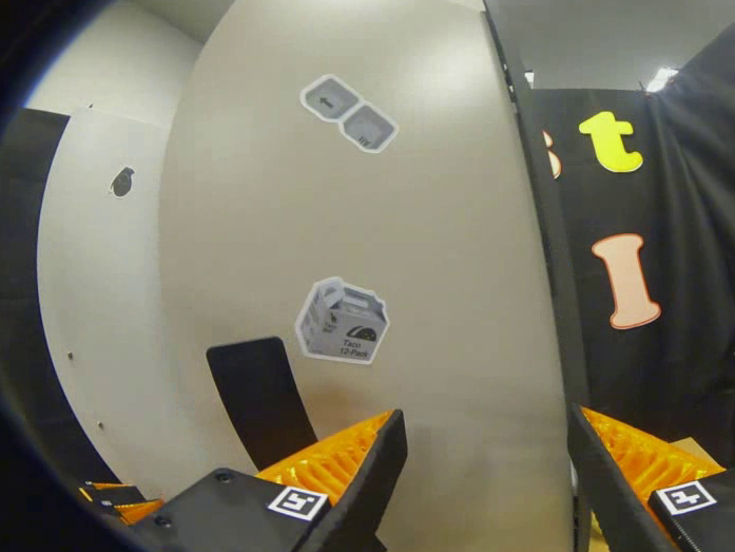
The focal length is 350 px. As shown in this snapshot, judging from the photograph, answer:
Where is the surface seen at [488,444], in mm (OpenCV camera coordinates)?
(86, 156, 226)

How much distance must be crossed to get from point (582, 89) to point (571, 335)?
1.255 meters

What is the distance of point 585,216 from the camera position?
798mm

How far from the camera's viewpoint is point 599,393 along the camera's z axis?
0.712 m

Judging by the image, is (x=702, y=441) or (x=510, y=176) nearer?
(x=510, y=176)

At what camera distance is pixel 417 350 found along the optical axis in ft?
0.761

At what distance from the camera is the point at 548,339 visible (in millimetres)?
222

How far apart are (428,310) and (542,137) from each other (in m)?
0.184

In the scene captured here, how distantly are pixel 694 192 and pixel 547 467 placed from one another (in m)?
1.077

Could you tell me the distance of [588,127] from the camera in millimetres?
844

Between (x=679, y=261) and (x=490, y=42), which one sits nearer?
(x=490, y=42)

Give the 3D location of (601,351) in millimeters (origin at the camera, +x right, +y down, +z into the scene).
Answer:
(621, 247, 727)

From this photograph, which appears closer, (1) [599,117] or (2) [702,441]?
(2) [702,441]

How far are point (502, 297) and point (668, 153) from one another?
113.6 cm

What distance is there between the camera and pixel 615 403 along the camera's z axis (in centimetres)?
70.1

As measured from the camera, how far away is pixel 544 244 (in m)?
0.224

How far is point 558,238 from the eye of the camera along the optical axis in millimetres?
221
